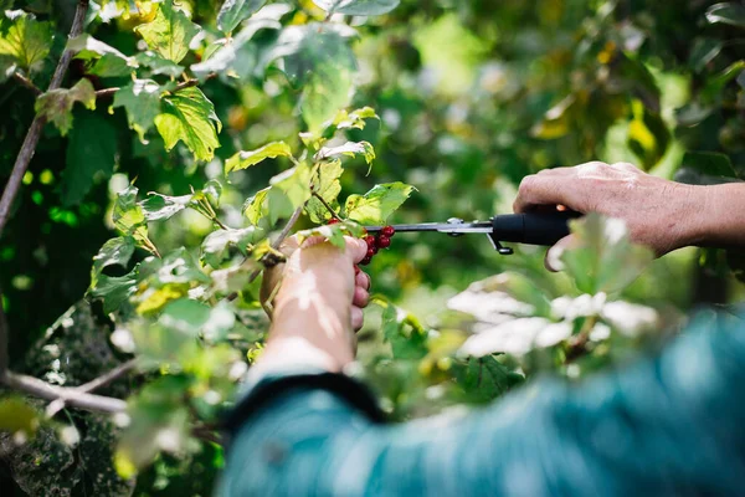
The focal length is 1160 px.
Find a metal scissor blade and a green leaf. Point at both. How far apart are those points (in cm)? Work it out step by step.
Metal scissor blade: at (440, 227), depth ≈ 82.7 cm
Green leaf: at (318, 70), depth ≈ 67.1 cm
Offset in the image plane ≈ 11.9 cm
Depth offset = 82.7 - 67.1 = 15.6 cm
Total distance = √(offset in the image plane² + depth offset²) = √(11.9² + 15.6²) = 19.6 cm
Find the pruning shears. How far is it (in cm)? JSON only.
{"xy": [502, 227], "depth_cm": 85.4}
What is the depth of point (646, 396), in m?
0.55
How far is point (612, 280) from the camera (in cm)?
64.5
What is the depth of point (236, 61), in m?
0.66
